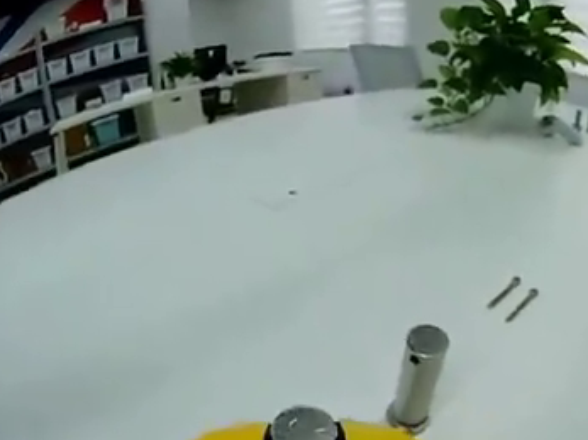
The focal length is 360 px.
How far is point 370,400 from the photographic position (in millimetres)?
186

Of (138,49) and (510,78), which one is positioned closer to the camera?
(510,78)

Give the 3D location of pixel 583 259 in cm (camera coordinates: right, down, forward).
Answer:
(30.0, 2.9, 28.2)

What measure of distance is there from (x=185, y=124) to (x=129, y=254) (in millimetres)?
2519

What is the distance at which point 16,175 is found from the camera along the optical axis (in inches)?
145.87

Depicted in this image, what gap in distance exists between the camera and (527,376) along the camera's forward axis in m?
0.18

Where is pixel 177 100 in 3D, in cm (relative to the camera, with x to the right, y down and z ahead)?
(-88.9, -94.0, 256.9)

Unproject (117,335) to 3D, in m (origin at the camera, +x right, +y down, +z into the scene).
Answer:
(-0.142, 0.089, 0.251)

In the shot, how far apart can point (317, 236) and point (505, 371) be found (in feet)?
0.72

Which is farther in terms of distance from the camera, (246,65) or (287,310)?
(246,65)

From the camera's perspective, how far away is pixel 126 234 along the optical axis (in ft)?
1.34

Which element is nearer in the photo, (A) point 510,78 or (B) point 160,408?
(B) point 160,408

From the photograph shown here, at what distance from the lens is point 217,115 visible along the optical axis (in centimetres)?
381.5

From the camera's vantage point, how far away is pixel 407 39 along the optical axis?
2691 millimetres

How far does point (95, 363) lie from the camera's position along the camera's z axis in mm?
226

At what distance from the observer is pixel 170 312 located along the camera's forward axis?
0.27 meters

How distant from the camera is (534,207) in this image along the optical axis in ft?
1.27

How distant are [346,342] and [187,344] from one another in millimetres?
114

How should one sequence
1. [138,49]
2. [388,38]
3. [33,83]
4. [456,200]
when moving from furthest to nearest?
[138,49] → [33,83] → [388,38] → [456,200]

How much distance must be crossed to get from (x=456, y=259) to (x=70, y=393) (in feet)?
1.11

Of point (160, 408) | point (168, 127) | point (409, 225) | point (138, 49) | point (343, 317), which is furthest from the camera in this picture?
point (138, 49)

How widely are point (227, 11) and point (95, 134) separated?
9.051 ft

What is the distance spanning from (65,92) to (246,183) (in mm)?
4769
